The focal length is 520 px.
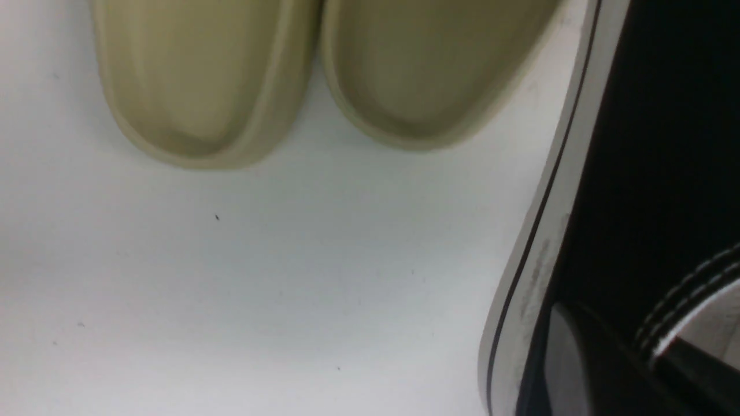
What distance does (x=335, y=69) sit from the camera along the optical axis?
211 mm

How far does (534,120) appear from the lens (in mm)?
238

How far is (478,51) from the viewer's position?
212mm

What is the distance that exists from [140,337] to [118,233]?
56mm

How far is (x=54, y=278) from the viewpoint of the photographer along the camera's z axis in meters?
0.278

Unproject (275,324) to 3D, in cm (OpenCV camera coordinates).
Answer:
(-5.4, 5.5, 27.0)

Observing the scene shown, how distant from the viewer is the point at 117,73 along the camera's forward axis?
0.218 m

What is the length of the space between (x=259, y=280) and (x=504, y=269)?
122 mm

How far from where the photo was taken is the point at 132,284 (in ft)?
0.899

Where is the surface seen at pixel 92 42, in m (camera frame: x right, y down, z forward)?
(-0.138, -0.084, 0.252)

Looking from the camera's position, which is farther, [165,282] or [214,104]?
[165,282]

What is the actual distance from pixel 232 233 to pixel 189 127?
58 millimetres

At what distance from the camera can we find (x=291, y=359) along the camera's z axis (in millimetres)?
273

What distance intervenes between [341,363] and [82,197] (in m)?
0.156

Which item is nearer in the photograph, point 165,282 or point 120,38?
point 120,38

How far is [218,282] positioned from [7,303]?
12.0 centimetres

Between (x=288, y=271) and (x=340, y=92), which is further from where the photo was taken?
(x=288, y=271)

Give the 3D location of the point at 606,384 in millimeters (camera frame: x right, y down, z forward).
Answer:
(36, 27, 85)

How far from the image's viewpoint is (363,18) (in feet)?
0.699

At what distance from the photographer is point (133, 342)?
0.919ft

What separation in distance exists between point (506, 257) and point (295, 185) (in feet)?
0.353
